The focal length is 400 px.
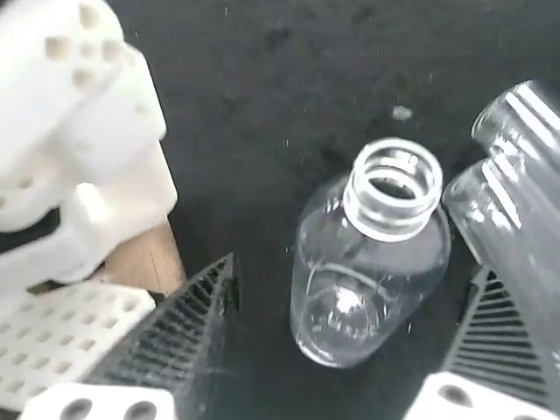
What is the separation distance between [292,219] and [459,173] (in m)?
0.10

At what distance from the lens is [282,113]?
0.797 ft

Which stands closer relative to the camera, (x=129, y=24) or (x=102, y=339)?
(x=102, y=339)

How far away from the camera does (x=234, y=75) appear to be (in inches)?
10.19

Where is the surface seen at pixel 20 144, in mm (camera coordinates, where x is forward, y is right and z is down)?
(90, -58, -14)

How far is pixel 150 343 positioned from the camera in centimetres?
9.3

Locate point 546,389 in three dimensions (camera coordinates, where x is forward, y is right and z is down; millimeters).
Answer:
(74, 51, 34)

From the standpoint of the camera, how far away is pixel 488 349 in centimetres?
8.3

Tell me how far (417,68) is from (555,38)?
11.5 cm

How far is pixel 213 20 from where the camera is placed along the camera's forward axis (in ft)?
0.94

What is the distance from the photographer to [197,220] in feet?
0.67

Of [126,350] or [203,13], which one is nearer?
[126,350]

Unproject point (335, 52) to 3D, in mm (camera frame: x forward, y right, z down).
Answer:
(273, 42, -106)

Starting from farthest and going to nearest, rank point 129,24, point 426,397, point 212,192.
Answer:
point 129,24 > point 212,192 > point 426,397

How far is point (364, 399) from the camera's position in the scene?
163 millimetres

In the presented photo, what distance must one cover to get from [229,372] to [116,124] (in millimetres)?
112

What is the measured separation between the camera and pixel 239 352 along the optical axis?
0.17 m

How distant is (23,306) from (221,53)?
0.624 ft

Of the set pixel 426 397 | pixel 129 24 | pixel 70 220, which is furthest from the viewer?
pixel 129 24

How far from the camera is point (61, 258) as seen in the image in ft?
0.47

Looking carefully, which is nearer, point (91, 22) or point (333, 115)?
point (91, 22)

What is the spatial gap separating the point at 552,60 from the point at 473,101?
0.259ft

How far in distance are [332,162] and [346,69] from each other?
0.08 meters
